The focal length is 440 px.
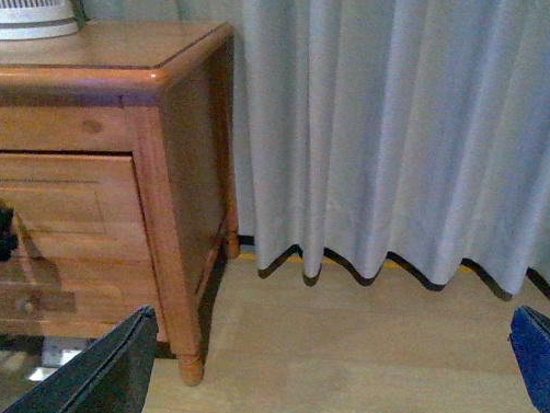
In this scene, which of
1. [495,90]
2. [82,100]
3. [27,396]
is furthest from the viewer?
[495,90]

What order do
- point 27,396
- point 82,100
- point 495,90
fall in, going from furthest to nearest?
1. point 495,90
2. point 82,100
3. point 27,396

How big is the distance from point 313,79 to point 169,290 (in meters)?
0.415

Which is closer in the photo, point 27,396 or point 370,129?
point 27,396

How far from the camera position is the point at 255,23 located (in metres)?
0.704

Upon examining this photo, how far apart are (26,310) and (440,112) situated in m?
0.724

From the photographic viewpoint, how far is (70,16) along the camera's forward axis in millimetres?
681

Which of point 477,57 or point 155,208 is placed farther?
point 477,57

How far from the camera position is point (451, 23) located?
68.5 centimetres

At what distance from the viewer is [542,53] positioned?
2.260 feet

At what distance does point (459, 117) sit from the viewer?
29.13 inches

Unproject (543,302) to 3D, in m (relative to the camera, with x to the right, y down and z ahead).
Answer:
(0.574, 0.206, 0.890)

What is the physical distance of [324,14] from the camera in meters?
0.683

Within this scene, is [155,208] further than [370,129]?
No

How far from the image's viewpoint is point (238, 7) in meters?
0.746

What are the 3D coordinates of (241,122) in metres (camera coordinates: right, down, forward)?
(-0.063, -0.162, 0.852)

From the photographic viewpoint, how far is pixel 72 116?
477mm

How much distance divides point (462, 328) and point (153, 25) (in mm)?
778

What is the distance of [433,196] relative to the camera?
0.838m

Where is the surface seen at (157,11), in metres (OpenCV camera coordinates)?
(-0.204, -0.338, 0.778)

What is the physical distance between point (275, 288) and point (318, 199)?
0.749 ft

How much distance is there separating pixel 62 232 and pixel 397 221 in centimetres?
61.8

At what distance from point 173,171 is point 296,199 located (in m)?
0.420
